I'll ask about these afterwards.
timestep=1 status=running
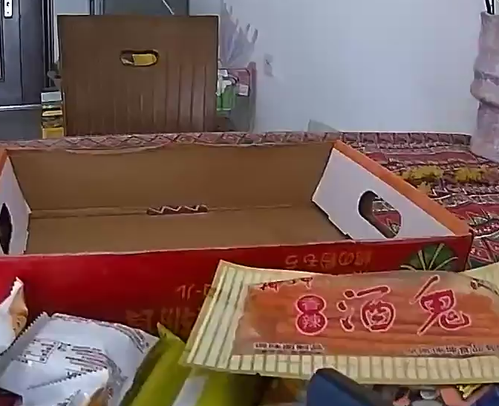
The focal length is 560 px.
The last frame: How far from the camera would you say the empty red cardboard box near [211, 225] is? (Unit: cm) 50.5cm
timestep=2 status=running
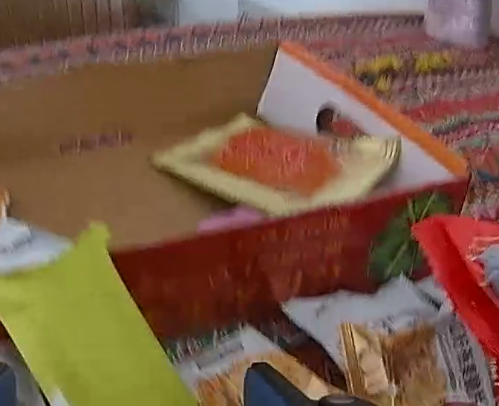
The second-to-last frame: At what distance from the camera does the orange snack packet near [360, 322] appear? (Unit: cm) 24.4cm
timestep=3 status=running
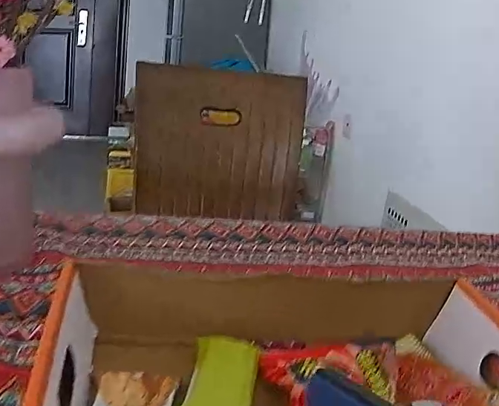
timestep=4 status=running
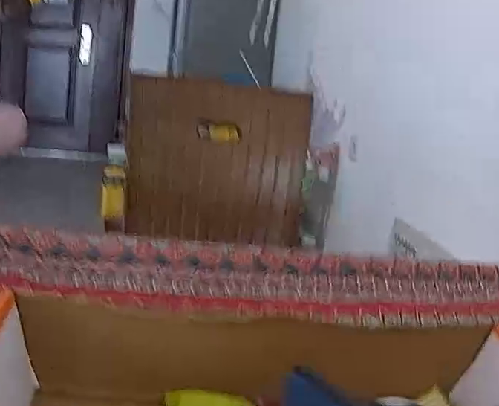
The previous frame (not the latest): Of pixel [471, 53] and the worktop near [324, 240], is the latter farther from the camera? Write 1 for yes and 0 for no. 0
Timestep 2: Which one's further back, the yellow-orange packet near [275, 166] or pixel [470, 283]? the yellow-orange packet near [275, 166]
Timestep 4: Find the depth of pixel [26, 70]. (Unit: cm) 430.5cm
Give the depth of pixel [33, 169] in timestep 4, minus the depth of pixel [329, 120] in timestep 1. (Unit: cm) 212.1cm
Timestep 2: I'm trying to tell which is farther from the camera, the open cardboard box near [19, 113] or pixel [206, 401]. the open cardboard box near [19, 113]
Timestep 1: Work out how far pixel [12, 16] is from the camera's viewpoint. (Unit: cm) 426.8cm
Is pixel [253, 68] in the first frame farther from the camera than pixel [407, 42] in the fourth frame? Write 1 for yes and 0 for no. 1
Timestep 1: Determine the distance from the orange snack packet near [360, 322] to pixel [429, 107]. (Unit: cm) 114.3cm
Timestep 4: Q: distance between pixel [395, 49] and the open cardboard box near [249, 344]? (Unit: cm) 157.9cm
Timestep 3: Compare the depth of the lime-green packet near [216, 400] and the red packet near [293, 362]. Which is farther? the red packet
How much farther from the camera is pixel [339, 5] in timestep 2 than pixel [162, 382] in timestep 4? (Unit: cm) 93.7cm
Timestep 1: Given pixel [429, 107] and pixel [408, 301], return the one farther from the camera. pixel [429, 107]
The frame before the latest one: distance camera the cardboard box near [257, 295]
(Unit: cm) 42.0cm
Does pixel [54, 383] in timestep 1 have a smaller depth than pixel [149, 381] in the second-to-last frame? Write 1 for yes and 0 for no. 1
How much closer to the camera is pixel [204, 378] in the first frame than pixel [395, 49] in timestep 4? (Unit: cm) 147.4cm
